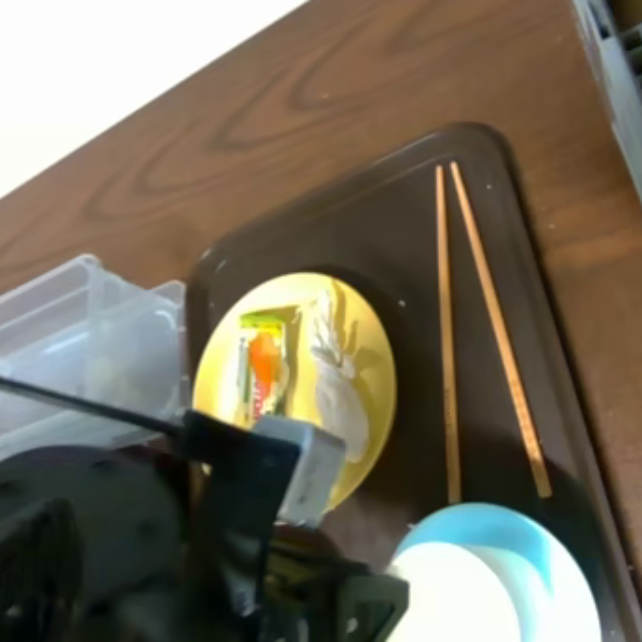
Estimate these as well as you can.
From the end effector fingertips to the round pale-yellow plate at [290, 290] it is 39.1 cm.
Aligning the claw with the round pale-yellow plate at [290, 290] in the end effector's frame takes 6.5 cm left and 10.2 cm down.
